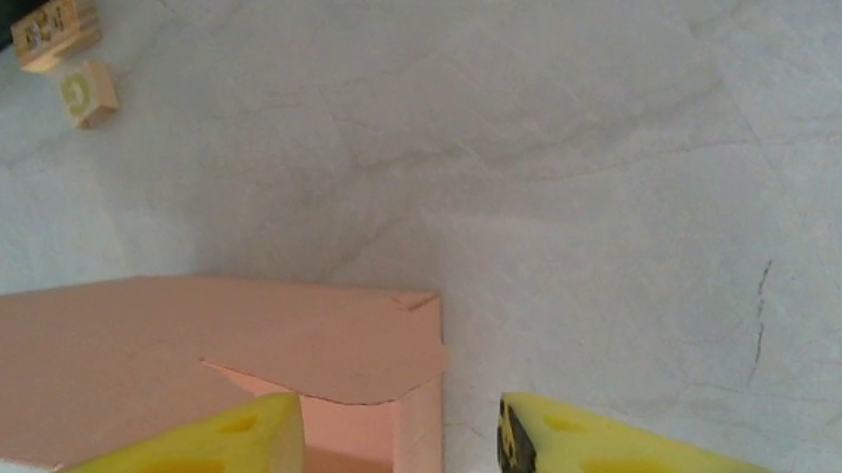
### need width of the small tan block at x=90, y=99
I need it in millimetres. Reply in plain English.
Close to 31 mm.

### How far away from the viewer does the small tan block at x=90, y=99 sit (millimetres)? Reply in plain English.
About 332 mm.

